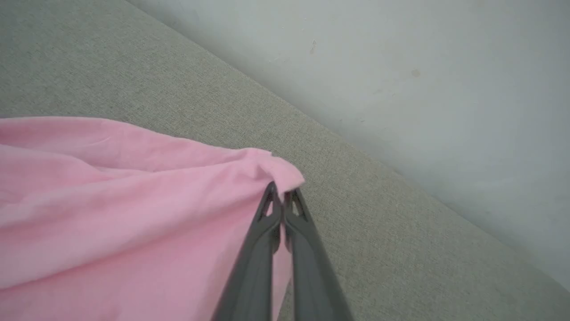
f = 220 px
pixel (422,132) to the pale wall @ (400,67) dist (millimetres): 105
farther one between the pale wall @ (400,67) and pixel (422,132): pixel (422,132)
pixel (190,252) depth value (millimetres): 154
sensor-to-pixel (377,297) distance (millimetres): 188
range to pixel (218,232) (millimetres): 162
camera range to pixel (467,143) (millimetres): 279
